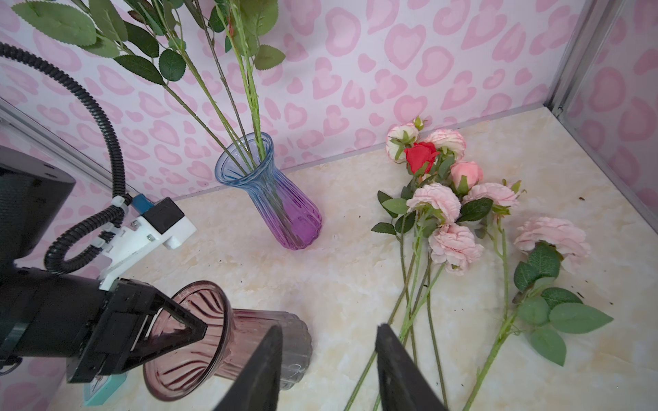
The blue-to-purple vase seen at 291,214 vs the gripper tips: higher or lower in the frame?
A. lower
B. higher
B.
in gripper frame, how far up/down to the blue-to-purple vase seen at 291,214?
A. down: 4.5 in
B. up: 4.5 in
A.
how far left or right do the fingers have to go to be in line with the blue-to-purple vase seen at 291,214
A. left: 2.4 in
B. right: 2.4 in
A.
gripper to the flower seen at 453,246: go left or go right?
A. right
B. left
A.
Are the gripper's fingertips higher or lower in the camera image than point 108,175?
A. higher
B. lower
B.
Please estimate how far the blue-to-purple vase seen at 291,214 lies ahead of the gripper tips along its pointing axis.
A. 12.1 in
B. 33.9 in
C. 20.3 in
A.
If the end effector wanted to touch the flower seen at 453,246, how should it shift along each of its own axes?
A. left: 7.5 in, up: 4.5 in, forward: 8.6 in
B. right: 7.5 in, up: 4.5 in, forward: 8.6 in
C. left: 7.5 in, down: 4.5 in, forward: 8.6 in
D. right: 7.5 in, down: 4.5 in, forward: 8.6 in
D.
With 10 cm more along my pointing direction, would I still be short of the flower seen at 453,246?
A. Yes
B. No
A.
